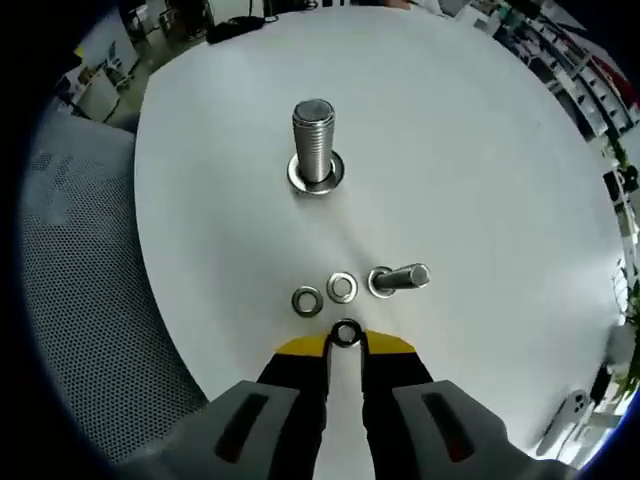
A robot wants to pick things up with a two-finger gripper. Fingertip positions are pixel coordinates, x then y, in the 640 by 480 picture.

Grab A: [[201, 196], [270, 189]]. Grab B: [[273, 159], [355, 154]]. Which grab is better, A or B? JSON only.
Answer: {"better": "B", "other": "misses"}

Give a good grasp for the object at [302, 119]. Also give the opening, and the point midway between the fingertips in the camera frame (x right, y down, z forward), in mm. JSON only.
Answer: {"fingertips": [[276, 154], [352, 150]], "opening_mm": 43, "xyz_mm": [-11, -50, 111]}

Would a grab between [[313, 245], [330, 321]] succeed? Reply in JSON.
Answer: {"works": false, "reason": "misses"}

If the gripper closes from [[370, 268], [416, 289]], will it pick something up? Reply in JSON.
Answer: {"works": true}

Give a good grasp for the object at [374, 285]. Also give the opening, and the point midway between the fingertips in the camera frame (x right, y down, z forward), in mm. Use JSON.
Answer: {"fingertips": [[391, 250], [398, 310]], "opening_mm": 32, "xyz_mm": [31, 20, 104]}

